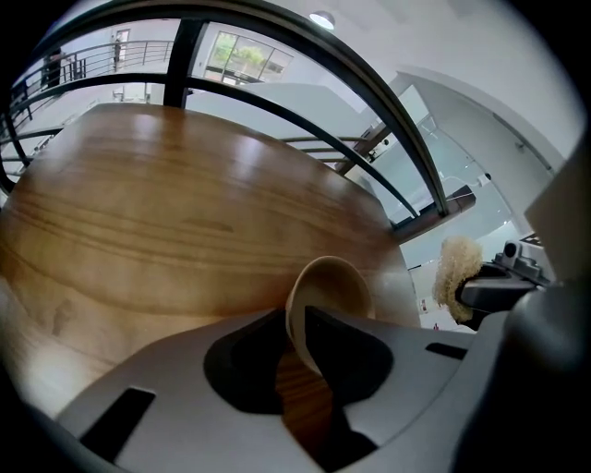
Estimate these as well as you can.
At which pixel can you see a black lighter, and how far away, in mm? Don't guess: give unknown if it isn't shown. unknown
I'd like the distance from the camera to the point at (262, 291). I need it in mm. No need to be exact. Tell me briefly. Roughly 140 mm from the viewpoint.
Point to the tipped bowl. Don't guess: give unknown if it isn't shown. (332, 286)
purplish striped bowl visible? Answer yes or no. No
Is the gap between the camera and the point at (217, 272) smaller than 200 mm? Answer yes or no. Yes
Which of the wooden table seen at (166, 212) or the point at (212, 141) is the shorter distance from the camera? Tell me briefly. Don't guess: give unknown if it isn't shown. The wooden table seen at (166, 212) is the nearer one.
